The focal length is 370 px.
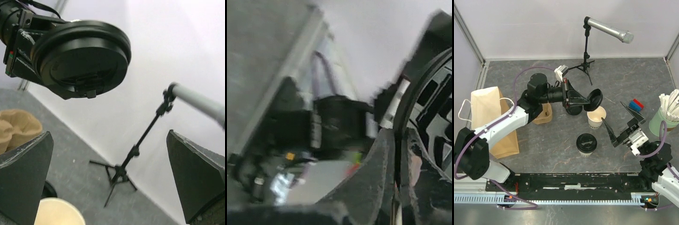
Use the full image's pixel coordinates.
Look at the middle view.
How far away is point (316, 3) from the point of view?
0.764 meters

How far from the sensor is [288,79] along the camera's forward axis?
0.627 meters

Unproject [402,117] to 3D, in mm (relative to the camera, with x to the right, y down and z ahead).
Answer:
(24, 2, 141)

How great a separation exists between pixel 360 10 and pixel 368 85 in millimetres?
210

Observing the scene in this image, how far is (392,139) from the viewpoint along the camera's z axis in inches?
4.87

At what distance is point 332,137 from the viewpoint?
500mm

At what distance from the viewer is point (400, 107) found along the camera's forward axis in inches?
5.70

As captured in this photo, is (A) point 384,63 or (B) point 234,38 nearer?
(B) point 234,38

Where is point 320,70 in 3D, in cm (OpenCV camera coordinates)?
(-3.6, -8.4, 75.1)

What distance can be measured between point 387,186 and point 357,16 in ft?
2.345

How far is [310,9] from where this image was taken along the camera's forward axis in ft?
2.445

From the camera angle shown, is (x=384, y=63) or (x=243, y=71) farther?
(x=384, y=63)

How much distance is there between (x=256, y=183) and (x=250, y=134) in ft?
0.219

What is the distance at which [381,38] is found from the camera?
0.796 m

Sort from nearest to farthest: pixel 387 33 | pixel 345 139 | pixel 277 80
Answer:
pixel 345 139
pixel 277 80
pixel 387 33

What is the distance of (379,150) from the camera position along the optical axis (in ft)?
0.366

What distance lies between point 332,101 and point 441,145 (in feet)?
1.161

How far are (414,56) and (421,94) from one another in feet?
0.531

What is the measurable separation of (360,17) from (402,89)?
19.25 inches

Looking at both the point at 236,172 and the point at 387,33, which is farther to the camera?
the point at 387,33

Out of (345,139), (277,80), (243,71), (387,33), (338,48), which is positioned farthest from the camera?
(338,48)

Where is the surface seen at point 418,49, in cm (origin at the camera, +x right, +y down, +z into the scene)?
(6.6, -5.3, 30.5)

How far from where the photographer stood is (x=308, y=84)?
702 millimetres
